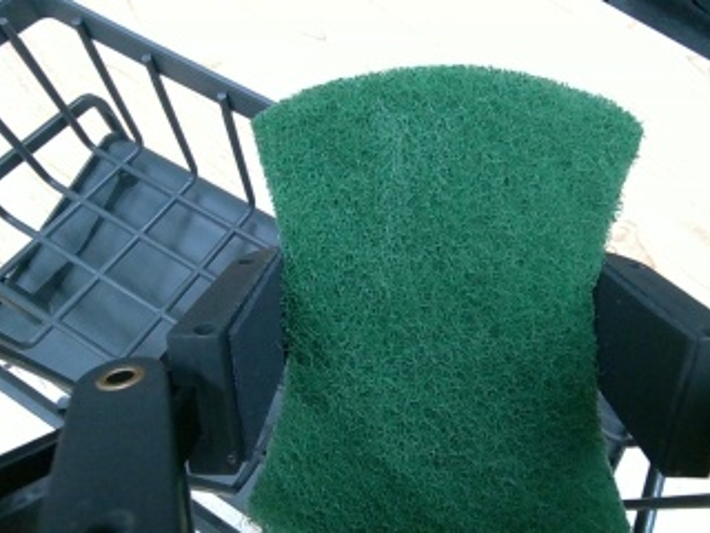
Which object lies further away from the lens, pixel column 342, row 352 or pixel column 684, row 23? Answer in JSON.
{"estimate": "pixel column 684, row 23"}
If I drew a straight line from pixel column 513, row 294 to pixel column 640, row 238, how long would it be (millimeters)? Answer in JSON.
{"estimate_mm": 196}
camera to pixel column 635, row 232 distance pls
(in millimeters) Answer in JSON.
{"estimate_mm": 237}
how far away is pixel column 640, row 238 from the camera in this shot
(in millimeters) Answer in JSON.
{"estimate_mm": 235}
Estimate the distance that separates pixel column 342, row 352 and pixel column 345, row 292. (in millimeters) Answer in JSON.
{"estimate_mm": 11}
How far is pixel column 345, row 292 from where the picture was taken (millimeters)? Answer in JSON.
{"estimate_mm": 86}
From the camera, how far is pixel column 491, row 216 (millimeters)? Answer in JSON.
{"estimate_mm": 82}
